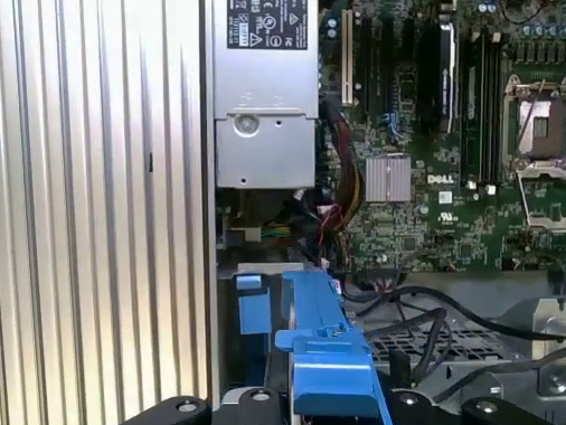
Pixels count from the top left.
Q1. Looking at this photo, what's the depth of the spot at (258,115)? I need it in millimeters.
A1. Approximately 290 millimeters

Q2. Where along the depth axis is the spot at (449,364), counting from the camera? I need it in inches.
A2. Approximately 14.5 inches

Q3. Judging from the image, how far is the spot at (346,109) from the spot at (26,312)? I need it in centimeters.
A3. Approximately 39.8 centimeters

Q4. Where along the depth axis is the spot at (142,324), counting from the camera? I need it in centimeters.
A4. Approximately 46.5 centimeters

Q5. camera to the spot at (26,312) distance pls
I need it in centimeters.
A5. Approximately 46.5 centimeters

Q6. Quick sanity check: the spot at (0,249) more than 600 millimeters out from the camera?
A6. No

